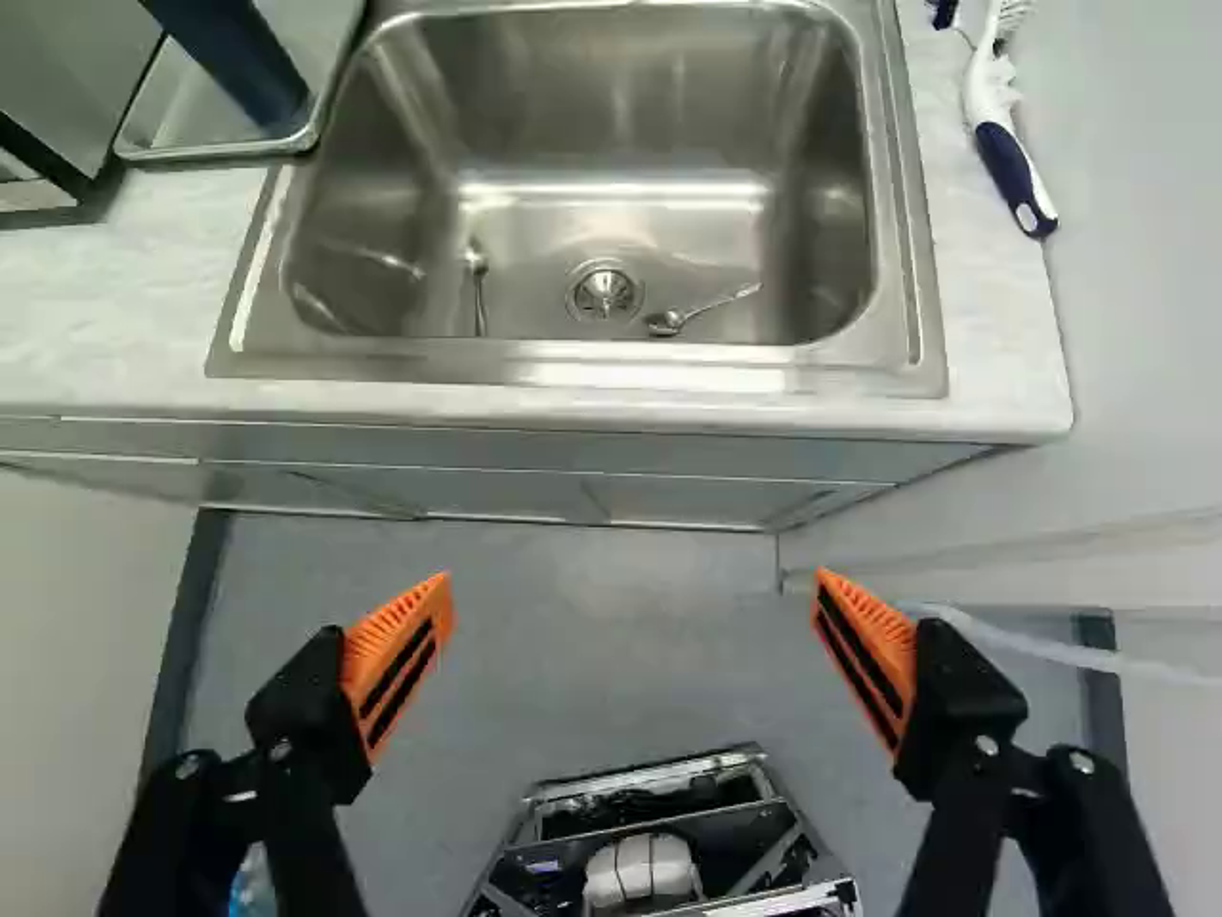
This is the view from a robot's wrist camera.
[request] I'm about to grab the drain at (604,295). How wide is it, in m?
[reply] 0.104
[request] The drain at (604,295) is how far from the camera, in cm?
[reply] 65.2
